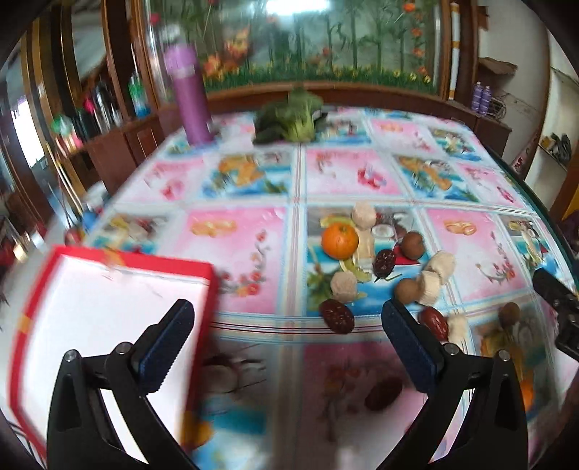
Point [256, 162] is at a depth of 12.8 inches.
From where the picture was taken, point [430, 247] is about 7.6 inches away.
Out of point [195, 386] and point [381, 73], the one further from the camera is point [381, 73].
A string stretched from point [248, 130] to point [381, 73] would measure 42.4 inches.
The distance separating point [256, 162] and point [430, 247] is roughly 10.4 inches.
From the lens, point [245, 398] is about 4.7 inches away.
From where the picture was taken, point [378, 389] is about 4.5 inches away.
